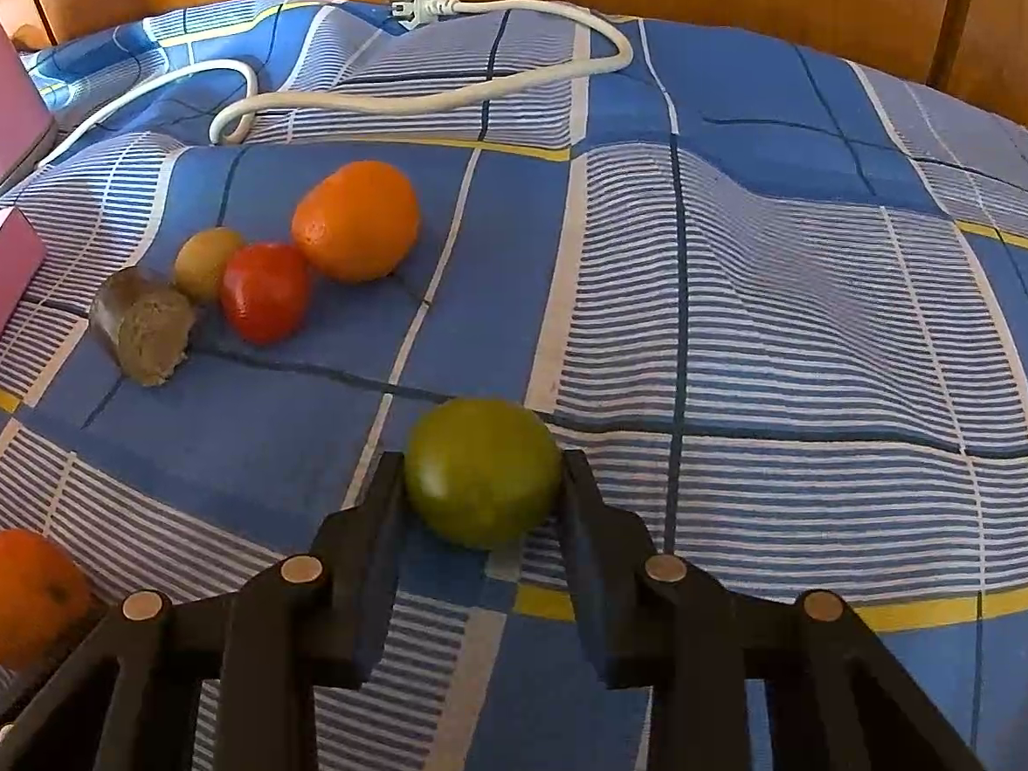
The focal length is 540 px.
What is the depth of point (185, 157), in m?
0.20
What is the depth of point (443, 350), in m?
0.15
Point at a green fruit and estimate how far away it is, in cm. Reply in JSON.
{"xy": [481, 482], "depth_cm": 9.9}
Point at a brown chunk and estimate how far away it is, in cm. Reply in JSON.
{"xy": [143, 332], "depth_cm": 13.7}
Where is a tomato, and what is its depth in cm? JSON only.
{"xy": [266, 290], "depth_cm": 14.7}
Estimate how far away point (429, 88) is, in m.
0.22
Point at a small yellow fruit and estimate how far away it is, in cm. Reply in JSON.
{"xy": [205, 262], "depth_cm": 15.3}
